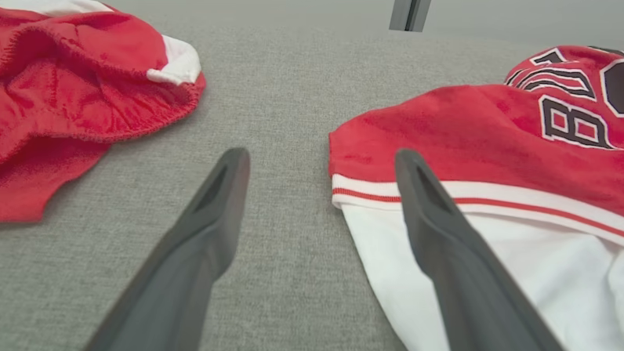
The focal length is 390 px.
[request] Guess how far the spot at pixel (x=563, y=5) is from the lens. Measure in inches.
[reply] Approximately 24.5in.
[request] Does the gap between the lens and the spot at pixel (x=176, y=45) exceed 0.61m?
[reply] Nope
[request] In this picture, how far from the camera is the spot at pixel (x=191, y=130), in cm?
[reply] Roughly 23.8cm.
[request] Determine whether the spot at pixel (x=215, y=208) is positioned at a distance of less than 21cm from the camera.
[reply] Yep
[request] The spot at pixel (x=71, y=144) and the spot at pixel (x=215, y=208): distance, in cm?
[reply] They're about 16.8cm apart.
